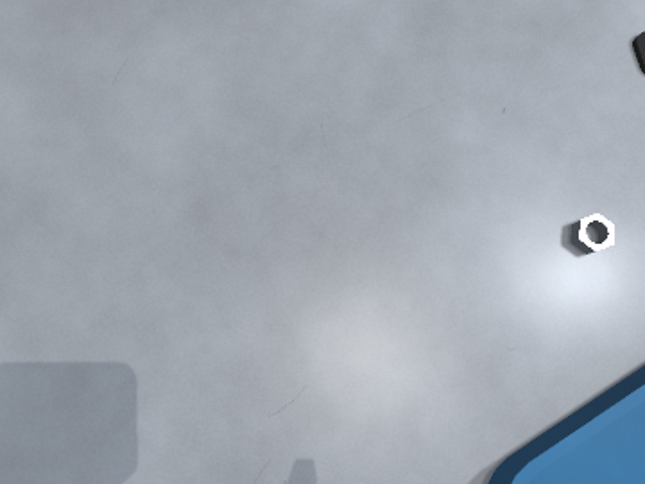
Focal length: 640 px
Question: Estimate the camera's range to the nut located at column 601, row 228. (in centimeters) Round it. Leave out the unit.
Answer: 26

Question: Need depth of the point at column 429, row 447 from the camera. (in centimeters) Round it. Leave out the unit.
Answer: 23

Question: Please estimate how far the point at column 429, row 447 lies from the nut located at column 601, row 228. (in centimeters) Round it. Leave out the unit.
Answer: 11

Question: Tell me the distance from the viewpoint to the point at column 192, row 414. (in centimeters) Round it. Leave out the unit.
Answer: 22

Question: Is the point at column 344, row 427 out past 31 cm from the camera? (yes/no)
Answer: No.

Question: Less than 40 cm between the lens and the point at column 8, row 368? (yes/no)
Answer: Yes.

